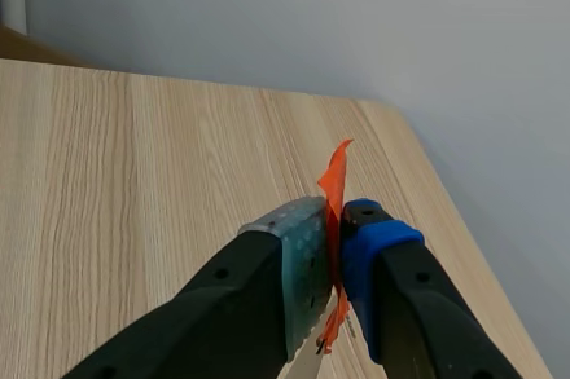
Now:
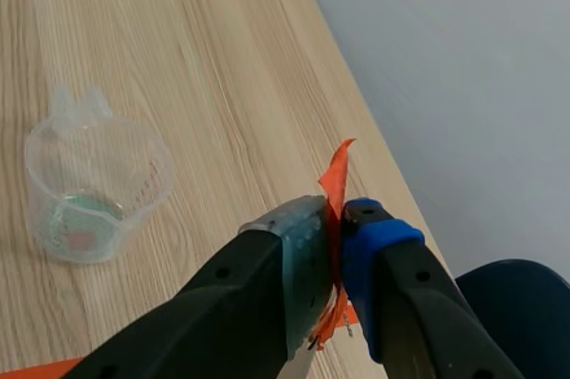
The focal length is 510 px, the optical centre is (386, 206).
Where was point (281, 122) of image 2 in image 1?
hidden
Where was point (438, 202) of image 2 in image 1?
out of view
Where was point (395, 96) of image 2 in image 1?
[526, 244]
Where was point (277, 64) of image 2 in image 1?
hidden
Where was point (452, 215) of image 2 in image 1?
out of view
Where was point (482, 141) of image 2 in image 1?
out of view
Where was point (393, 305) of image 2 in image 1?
on the gripper
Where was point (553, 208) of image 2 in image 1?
out of view
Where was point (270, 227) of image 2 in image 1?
on the gripper
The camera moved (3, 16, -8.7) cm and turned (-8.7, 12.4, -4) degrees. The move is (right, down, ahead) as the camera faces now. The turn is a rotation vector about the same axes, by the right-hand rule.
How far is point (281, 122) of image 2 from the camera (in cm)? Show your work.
Same point in image 1: hidden, so can't triangulate
Estimated depth: about 60.3 cm
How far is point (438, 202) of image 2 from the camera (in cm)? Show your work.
Same point in image 1: out of view, so can't triangulate
Estimated depth: about 121.2 cm
